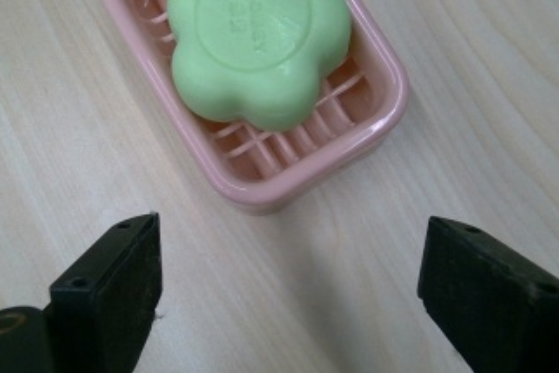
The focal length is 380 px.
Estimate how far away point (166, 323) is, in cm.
17.1
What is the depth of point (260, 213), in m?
0.168
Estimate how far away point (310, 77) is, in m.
0.125
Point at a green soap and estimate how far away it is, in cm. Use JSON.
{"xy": [260, 58], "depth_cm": 12.3}
